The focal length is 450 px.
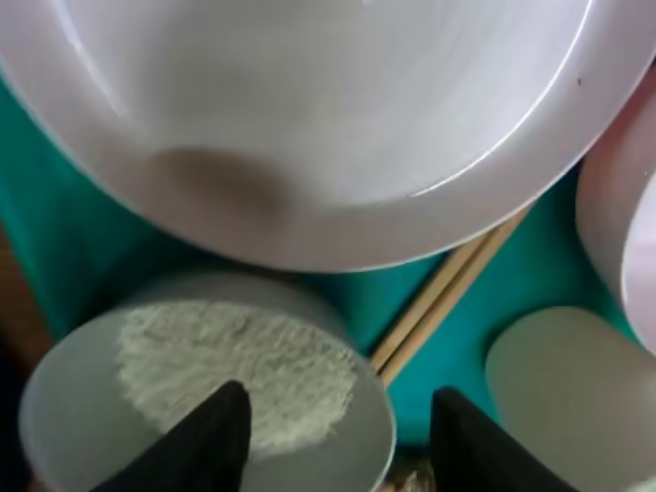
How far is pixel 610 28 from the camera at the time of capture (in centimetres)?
13.5

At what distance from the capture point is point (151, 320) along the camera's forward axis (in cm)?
18.2

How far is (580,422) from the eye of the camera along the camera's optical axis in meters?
0.14

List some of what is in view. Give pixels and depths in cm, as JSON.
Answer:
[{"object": "chopsticks", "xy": [451, 286], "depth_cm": 18.3}, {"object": "rice bowl", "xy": [231, 362], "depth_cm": 19.1}, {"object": "plate", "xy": [312, 137], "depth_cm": 15.1}]

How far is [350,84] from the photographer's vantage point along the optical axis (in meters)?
0.15

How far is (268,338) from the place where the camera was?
0.609 feet

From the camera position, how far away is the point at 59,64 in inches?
5.04

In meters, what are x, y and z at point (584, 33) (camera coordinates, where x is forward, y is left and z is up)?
(0.139, -0.082, 0.068)

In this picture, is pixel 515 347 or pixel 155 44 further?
pixel 515 347

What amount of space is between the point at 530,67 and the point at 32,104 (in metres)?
0.15

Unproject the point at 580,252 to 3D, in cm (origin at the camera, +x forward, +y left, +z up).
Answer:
(18.3, -10.6, -0.3)

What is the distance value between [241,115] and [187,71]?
0.067 ft

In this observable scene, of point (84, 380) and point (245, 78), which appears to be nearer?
point (245, 78)

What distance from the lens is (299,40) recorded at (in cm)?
13.9

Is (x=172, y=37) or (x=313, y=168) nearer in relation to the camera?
(x=172, y=37)

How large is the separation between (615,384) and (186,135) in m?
0.17

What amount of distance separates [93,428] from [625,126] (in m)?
0.21

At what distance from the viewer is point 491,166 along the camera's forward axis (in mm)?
155
